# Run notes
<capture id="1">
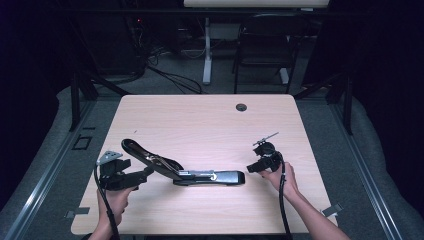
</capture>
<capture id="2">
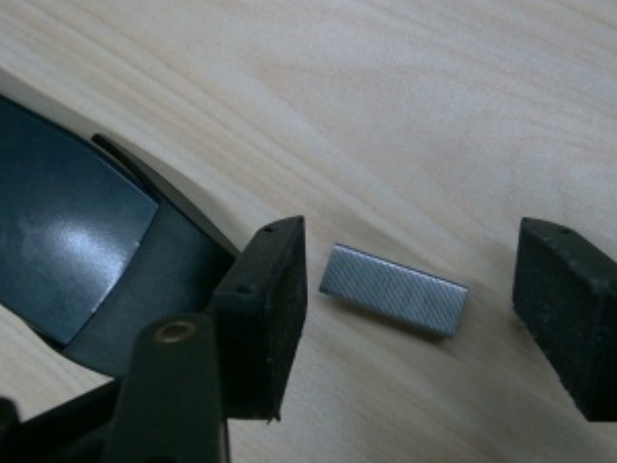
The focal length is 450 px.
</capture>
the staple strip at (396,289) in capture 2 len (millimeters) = 33
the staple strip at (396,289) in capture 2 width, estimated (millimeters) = 12
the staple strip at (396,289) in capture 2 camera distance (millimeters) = 106
